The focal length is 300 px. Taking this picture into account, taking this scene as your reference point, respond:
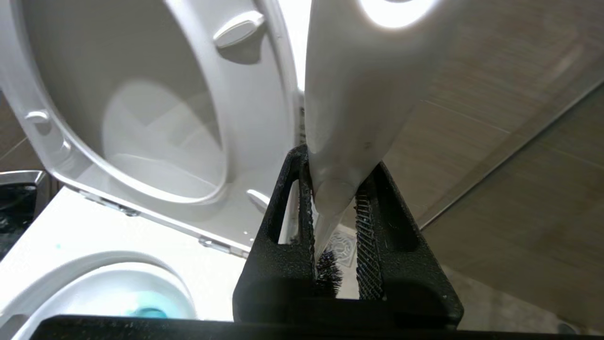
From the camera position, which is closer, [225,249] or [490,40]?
[490,40]

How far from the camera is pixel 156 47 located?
0.285 meters

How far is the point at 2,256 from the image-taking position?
590 mm

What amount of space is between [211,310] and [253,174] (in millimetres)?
256

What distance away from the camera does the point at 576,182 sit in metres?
0.530

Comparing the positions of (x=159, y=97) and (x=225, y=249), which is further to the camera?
(x=225, y=249)

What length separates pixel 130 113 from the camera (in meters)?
0.369

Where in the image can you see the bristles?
[328, 274]

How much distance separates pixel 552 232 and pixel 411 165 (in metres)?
0.338

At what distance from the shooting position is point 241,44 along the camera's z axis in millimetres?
235

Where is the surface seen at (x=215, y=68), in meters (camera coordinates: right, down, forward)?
(-0.073, -0.083, 0.250)

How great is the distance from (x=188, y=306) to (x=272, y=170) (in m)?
0.349

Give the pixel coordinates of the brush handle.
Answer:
[358, 94]

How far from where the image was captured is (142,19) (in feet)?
0.868

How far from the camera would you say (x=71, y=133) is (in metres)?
0.378

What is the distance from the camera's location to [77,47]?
0.311 meters

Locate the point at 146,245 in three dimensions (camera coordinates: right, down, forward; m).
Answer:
(-0.258, 0.123, 0.497)

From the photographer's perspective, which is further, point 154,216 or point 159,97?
point 154,216

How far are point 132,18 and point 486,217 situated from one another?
2.463 feet
